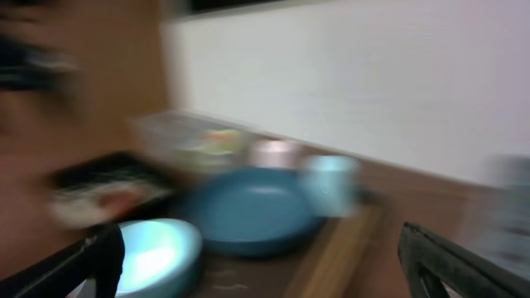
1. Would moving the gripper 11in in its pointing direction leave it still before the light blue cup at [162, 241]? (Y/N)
N
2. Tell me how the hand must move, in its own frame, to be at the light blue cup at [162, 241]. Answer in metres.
0.135m to the left, then 0.192m down, then 0.202m forward
